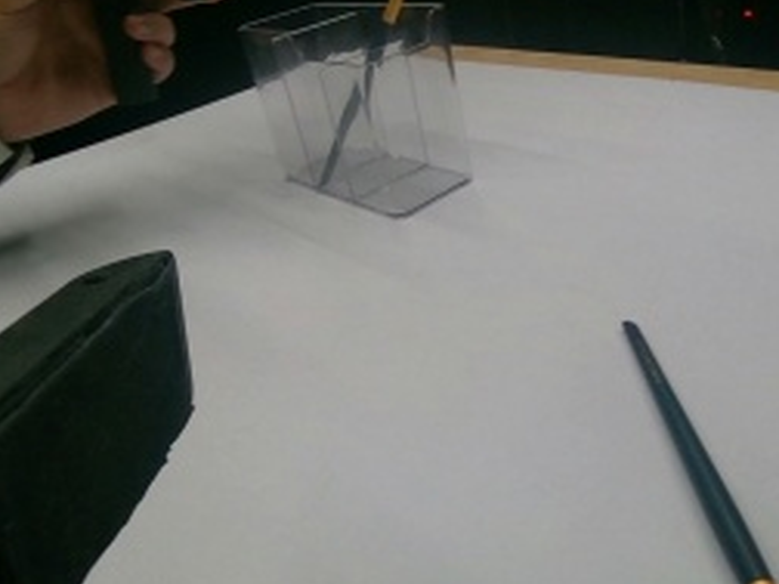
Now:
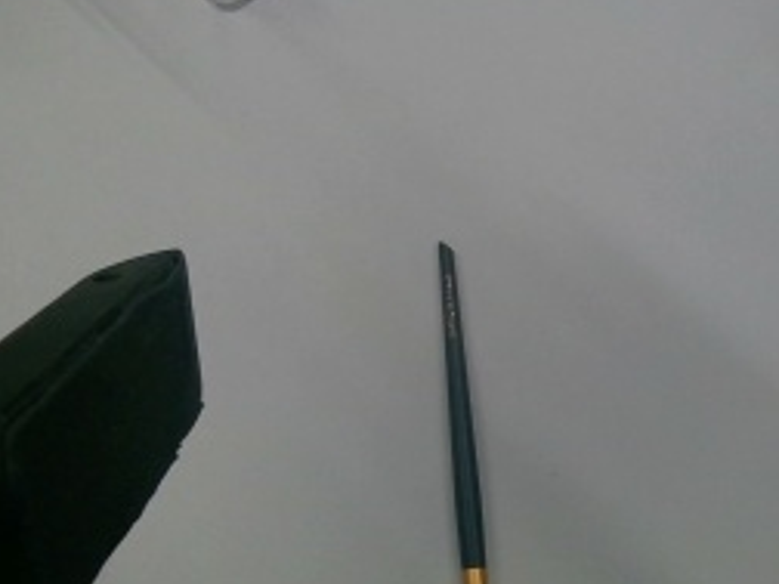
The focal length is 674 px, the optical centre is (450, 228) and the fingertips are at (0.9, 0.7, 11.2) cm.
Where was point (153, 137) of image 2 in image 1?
[342, 296]
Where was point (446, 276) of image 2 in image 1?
[637, 343]
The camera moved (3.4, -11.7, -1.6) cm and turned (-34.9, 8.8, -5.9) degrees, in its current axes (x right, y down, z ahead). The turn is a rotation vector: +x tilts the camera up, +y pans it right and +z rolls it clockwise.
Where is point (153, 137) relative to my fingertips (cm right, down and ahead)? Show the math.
In image 1: (342, 296)
Lens distortion: small
Without the rotation = (342, 296) rotated by (34.9, -8.8, 5.9) degrees = (221, -176)
Shift in y = -176 − 137 = -313 px
Pixels from centre = -176 − 228 = -404 px
Depth = (focal length × move down − pixels from centre × move ahead) / shift = (674 × (-11.7) − (-404) × (-1.6)) / (-313) = (-7885.8 − 646.4) / (-313) = -8532.2 / (-313) = 27.3 cm
Right of the camera = (x − centre x) × depth / focal length = (153 − 450) × 27.3 / 674 = -12.0 cm
Down from the camera = (y − centre y) × depth / focal length = (137 − 228) × 27.3 / 674 = -3.7 cm
Offset = (right, down, depth) − fingertips = (-12.0, -3.7, 27.3) − (0.9, 0.7, 11.2) = (-12.9, -4.4, 16.1) cm
Between the fingers? no
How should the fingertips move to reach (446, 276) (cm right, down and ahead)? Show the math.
In image 1: (637, 343)
Lens distortion: small
Without the rotation = (637, 343) rotated by (34.9, -8.8, 5.9) degrees = (546, -71)
Shift in y = -71 − 276 = -347 px
Pixels from centre = -71 − 228 = -299 px
Depth = (focal length × move down − pixels from centre × move ahead) / shift = (674 × (-11.7) − (-299) × (-1.6)) / (-347) = (-7885.8 − 478.4) / (-347) = -8364.2 / (-347) = 24.1 cm
Right of the camera = (x − centre x) × depth / focal length = (446 − 450) × 24.1 / 674 = -0.1 cm
Down from the camera = (y − centre y) × depth / focal length = (276 − 228) × 24.1 / 674 = 1.7 cm
Offset = (right, down, depth) − fingertips = (-0.1, 1.7, 24.1) − (0.9, 0.7, 11.2) = (-1.0, 1.0, 12.9) cm
Between the fingers? no
